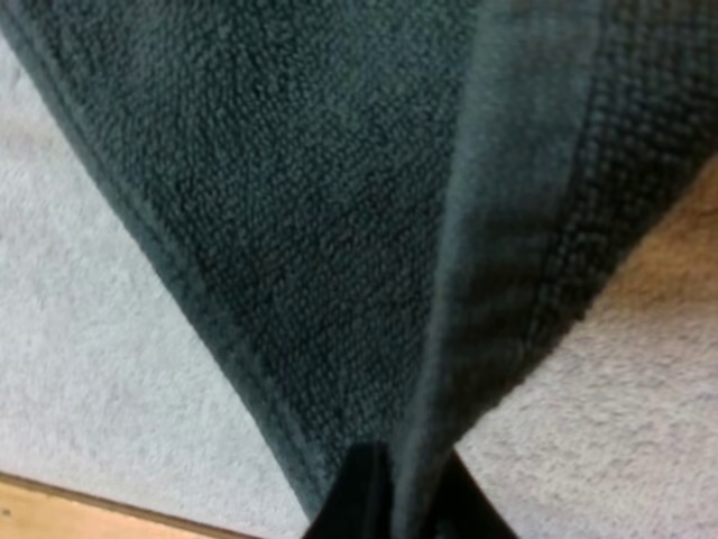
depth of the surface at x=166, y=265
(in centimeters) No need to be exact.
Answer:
15cm
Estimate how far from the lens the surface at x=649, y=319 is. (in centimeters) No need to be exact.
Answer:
17cm
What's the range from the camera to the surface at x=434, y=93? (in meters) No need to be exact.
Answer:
0.13m
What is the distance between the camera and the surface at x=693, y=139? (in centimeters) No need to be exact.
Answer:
13cm
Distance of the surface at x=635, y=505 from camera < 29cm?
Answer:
yes
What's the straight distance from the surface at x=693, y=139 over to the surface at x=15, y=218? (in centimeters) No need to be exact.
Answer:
18cm
